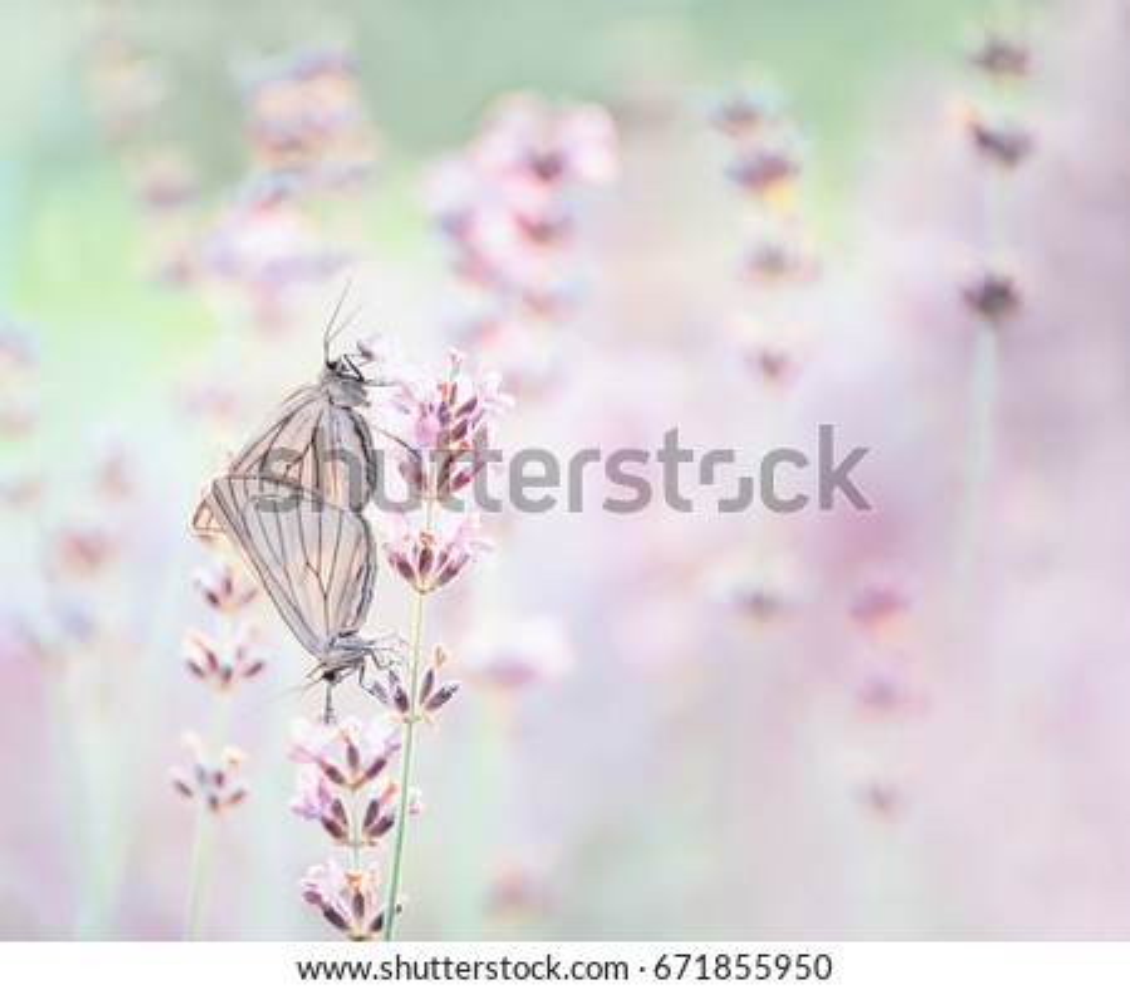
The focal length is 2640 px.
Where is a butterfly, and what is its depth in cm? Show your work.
Position in the image: (305, 566)
Edges: (247, 475), (362, 684)
Apparent size = sqrt((362 - 247)^2 + (684 - 475)^2) = 239 px
Physical size ≈ 2.7 cm
Depth = focal length * physical size / apparent size = 2640 * 2.7 / 239 = 29.8 cm
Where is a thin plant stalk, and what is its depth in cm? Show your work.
Position in the image: (405, 757)
Edges: (390, 938), (430, 496)
Apparent size = sqrt((430 - 390)^2 + (938 - 496)^2) = 444 px
Physical size ≈ 4.2 cm
Depth = focal length * physical size / apparent size = 2640 * 4.2 / 444 = 25.0 cm
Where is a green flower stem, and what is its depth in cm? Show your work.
Position in the image: (204, 835)
Edges: (192, 938), (222, 694)
Apparent size = sqrt((222 - 192)^2 + (938 - 694)^2) = 246 px
Physical size ≈ 2.7 cm
Depth = focal length * physical size / apparent size = 2640 * 2.7 / 246 = 29.0 cm
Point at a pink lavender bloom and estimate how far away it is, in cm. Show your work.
Position in the image: (521, 194)
Edges: (478, 285), (563, 104)
Apparent size = sqrt((563 - 478)^2 + (285 - 104)^2) = 200 px
Physical size ≈ 2.9 cm
Depth = focal length * physical size / apparent size = 2640 * 2.9 / 200 = 38.3 cm
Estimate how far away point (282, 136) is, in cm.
39.3
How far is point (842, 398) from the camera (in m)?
0.457
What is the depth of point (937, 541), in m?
0.432
